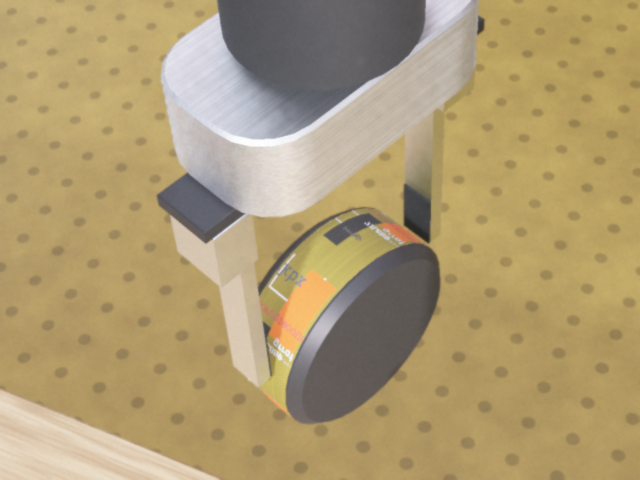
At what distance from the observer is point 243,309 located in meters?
0.470

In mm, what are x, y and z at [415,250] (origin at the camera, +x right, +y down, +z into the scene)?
(36, 4, 519)

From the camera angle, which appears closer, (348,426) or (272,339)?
(272,339)

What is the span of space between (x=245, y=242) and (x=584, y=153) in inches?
55.81

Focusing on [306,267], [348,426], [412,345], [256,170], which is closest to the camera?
[256,170]

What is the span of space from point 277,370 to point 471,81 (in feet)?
0.419

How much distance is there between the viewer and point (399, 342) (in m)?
0.551

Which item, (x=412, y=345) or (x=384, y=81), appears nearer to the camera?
(x=384, y=81)

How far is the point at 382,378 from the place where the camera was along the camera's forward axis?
55.9cm

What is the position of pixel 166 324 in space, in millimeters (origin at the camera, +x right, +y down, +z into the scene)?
(-184, 101, 1645)

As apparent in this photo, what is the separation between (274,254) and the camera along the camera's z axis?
1709mm

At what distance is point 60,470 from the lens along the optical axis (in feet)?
2.261

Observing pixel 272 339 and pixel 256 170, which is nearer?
pixel 256 170

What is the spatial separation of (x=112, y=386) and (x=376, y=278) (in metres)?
1.129

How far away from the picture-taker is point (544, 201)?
174.8 cm

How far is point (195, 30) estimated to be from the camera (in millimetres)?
419

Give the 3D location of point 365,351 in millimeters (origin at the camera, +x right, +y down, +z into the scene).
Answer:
(18, 43, 532)

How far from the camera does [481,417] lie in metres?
1.544

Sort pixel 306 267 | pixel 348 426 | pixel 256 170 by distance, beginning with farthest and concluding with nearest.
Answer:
pixel 348 426 → pixel 306 267 → pixel 256 170

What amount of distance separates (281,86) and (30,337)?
1293 millimetres

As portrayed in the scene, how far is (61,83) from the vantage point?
1923 mm

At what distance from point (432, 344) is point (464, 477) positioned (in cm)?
18.0

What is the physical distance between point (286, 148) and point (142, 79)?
1561 mm
